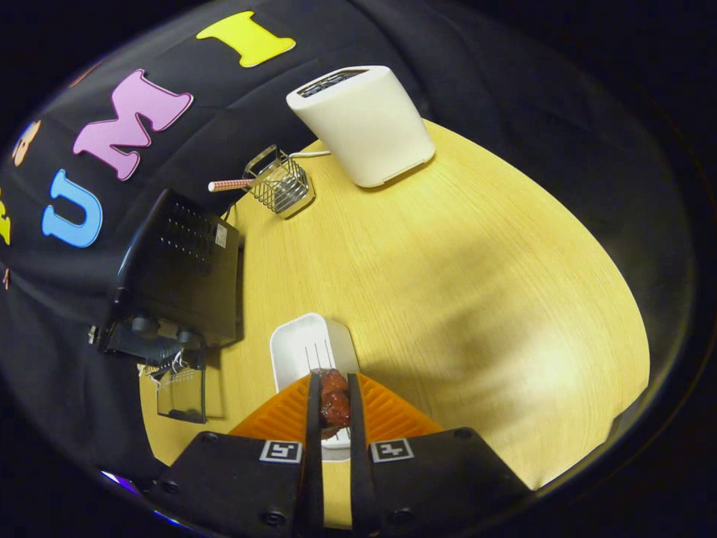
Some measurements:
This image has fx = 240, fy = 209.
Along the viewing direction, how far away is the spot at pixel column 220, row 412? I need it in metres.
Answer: Approximately 0.260 metres.
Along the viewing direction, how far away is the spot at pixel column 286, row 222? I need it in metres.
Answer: Approximately 0.376 metres.
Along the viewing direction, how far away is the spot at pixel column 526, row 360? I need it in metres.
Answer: Approximately 0.147 metres.
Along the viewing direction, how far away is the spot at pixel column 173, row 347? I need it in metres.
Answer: Approximately 0.275 metres.
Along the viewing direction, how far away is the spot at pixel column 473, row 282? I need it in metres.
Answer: Approximately 0.200 metres.
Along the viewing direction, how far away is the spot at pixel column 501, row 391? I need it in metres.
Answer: Approximately 0.145 metres.
